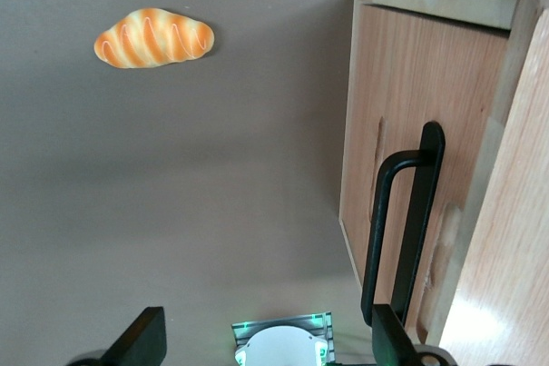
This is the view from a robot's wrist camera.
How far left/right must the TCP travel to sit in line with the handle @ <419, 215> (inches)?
4.1 inches to the right.

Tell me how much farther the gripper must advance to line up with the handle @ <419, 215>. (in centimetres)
9.3 centimetres.

